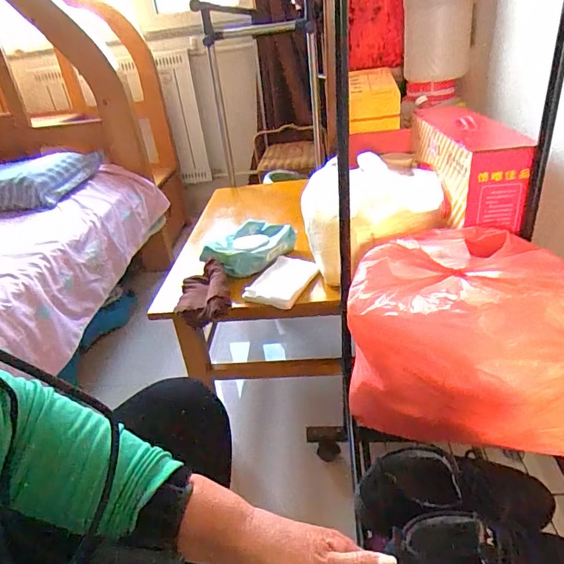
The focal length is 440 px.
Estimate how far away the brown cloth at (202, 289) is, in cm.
86.4
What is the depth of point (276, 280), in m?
0.85
